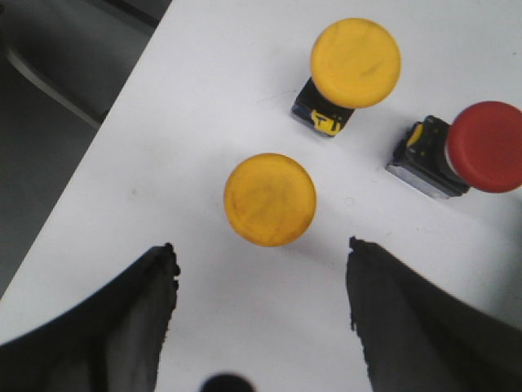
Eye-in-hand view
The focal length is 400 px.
Judging by the camera view, is the red button at (484, 135) farther away than 5.9 cm from the gripper's fingertips, straight-line? yes
Would the yellow button at (269, 189) be close enough for the gripper fingertips to reach if they can move at most 3.6 cm in a straight line? no
